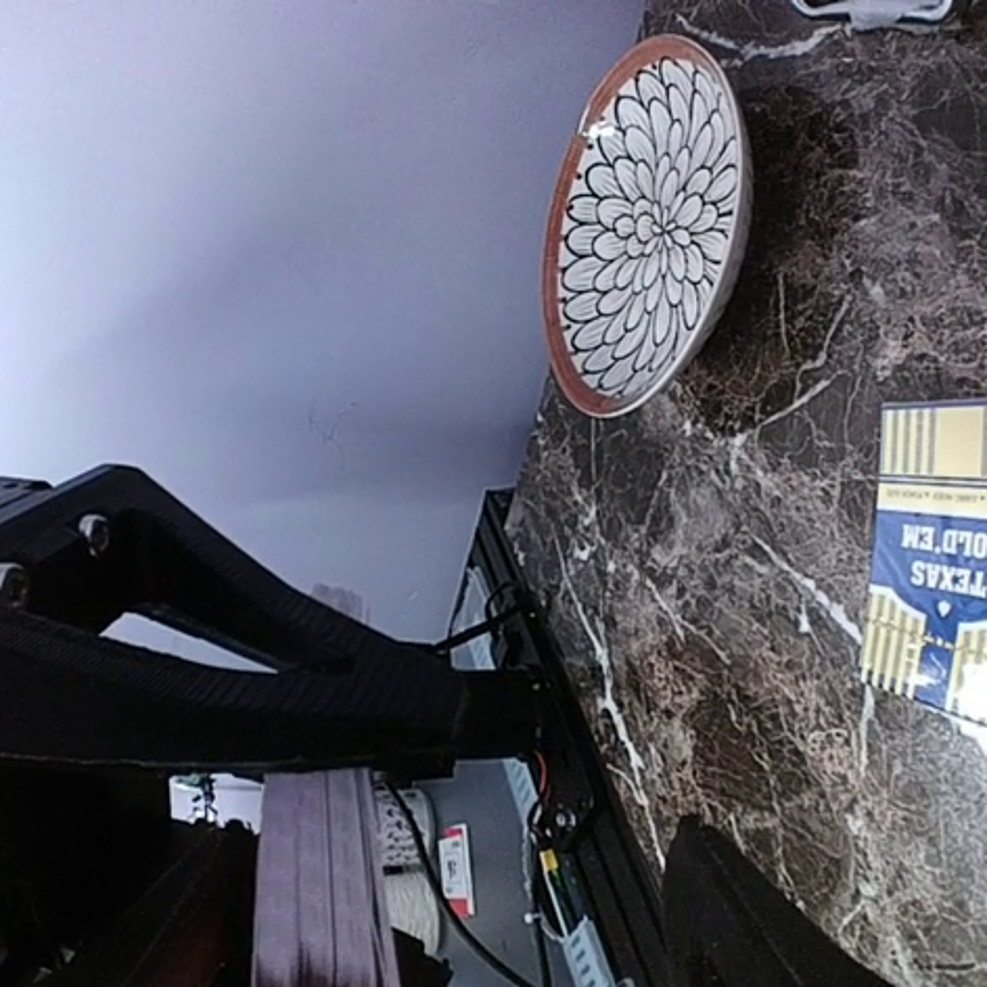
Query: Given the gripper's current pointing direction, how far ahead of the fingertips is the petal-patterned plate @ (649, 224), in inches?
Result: Approximately 13.1 in.
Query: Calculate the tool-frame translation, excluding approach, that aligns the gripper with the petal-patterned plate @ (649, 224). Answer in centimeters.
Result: Move 10.2 cm right and 6.8 cm up.
